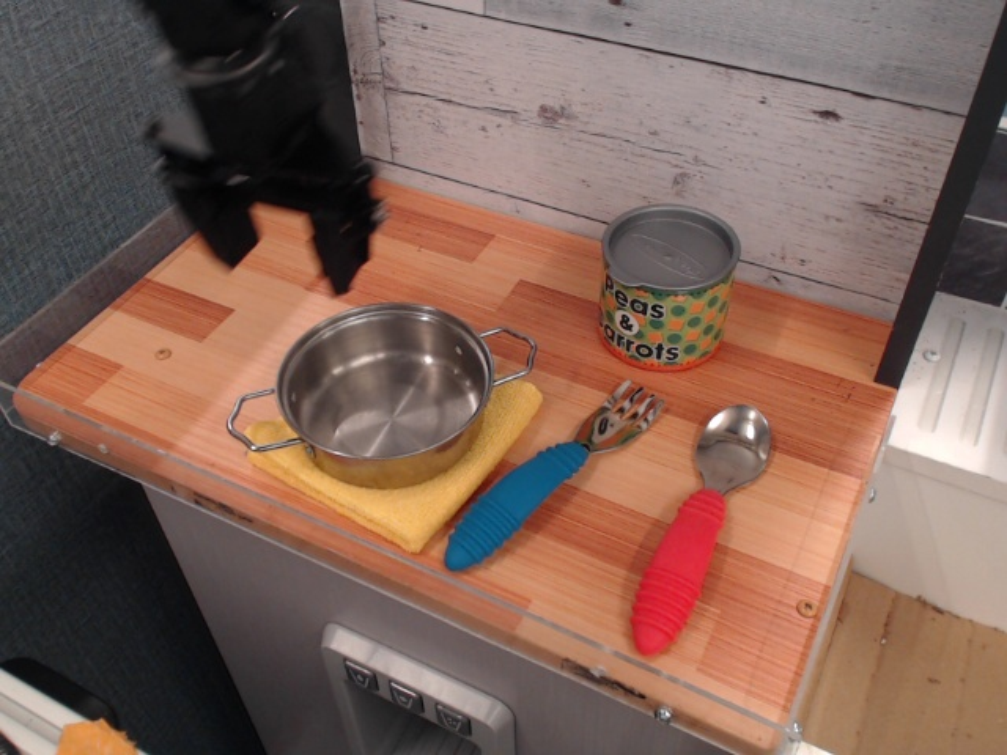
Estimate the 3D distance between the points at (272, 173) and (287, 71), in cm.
3.9
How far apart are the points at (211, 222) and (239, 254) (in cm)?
2.9
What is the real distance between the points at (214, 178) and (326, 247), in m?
0.058
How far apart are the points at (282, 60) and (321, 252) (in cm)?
7.7
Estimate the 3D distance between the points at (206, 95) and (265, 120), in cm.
2.5
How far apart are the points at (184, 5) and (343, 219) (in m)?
0.096
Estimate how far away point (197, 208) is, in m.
0.402
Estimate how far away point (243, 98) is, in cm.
34.4
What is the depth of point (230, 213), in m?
0.422
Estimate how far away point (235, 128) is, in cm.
35.8
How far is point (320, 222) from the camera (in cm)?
37.9
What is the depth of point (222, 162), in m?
0.377
